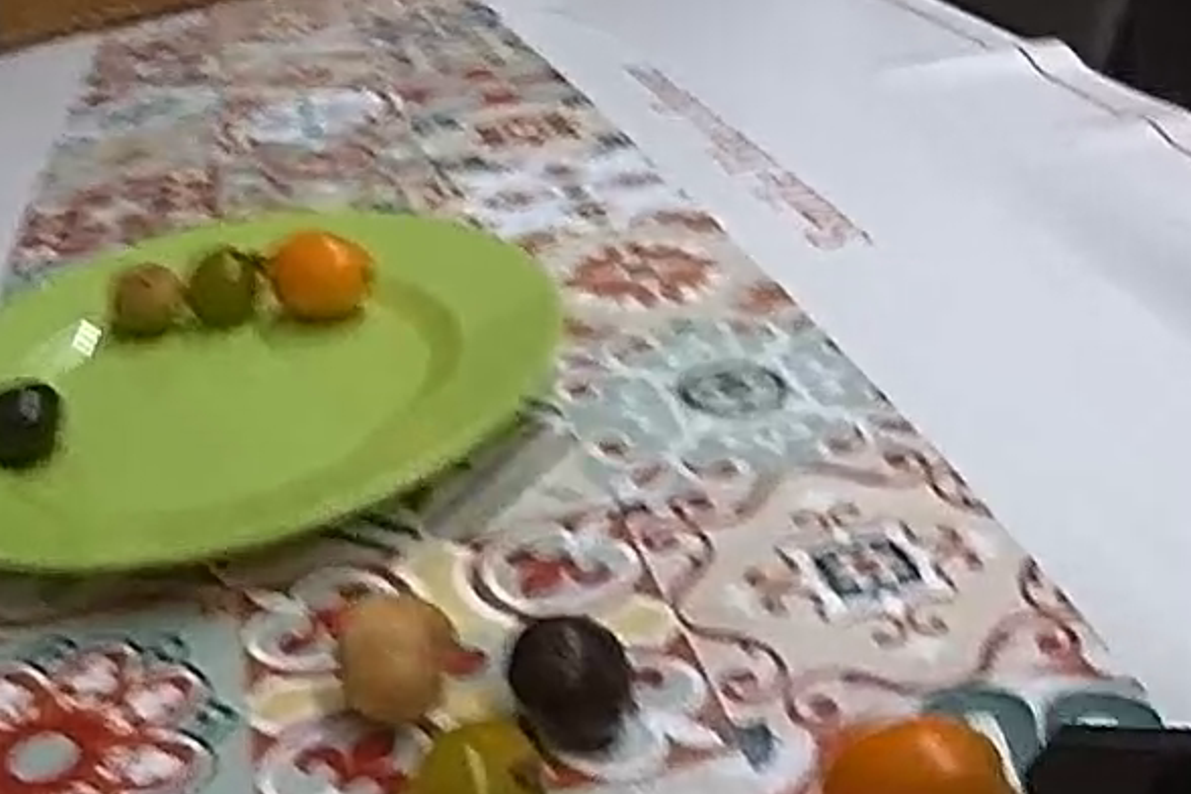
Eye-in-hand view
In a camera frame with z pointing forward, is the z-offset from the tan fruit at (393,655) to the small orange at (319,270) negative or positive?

positive

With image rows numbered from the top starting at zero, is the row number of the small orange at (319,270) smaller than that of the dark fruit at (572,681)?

yes

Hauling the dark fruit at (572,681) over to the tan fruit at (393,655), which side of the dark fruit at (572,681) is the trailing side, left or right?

right

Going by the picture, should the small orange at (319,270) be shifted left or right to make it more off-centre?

left

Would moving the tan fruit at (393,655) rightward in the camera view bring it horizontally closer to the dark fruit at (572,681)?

yes

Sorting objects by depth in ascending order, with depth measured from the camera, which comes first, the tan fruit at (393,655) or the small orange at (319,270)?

the tan fruit

